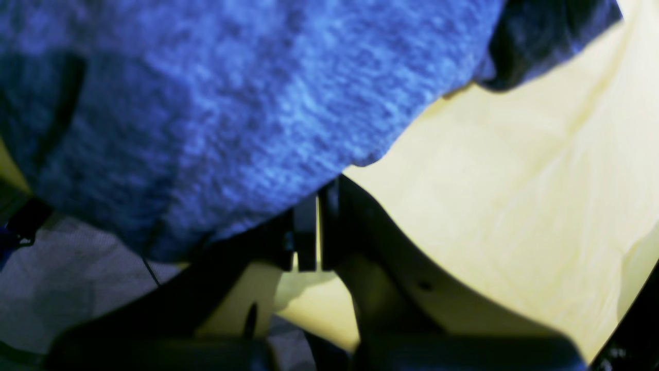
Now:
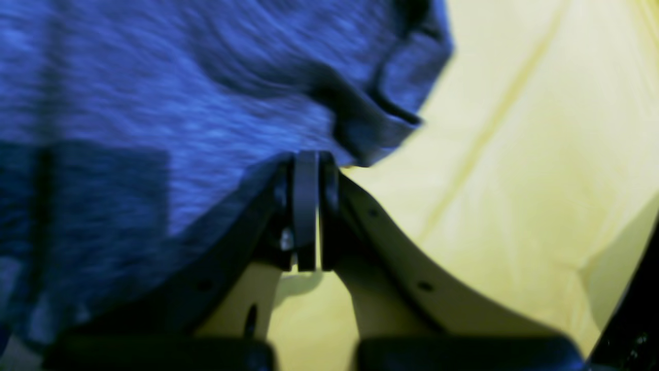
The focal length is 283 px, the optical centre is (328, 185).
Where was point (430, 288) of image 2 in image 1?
on the gripper
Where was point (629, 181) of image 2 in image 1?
out of view
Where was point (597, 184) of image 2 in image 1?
out of view
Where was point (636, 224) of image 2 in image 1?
out of view
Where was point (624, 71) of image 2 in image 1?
out of view
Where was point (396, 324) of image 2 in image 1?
on the gripper
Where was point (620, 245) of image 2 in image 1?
out of view
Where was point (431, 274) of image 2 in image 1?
on the gripper
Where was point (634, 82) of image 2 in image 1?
out of view
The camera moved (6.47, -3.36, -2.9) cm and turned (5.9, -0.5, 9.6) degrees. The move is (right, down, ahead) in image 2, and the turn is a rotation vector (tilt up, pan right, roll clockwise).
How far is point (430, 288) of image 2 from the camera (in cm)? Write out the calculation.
Same point in image 1: it moves with the camera, so can't triangulate
Depth ~ 5.8 cm
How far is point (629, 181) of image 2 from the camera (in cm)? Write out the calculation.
Same point in image 1: out of view, so can't triangulate
Depth ~ 30.2 cm
